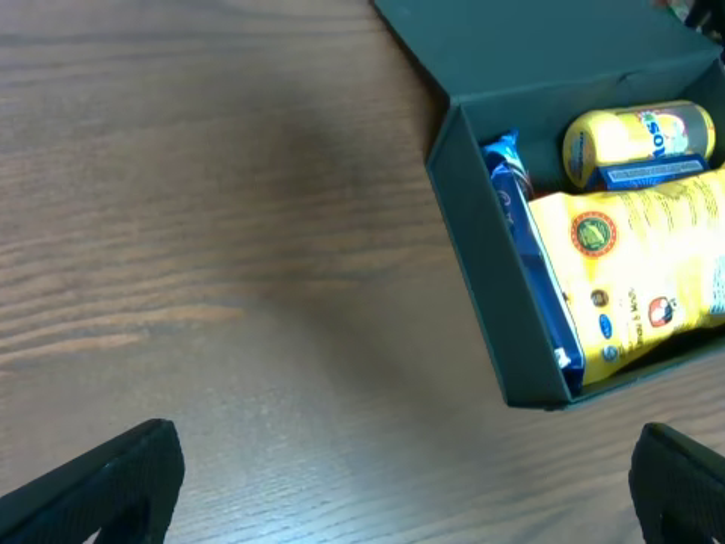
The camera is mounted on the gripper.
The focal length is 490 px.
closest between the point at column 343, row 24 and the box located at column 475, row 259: the box located at column 475, row 259
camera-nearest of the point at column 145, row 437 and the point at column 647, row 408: the point at column 145, row 437
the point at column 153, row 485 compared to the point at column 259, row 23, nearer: the point at column 153, row 485
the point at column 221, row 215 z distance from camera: 0.34 m
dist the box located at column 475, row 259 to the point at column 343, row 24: 0.22 m
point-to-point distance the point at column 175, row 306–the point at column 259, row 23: 0.22 m
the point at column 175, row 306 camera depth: 0.32 m
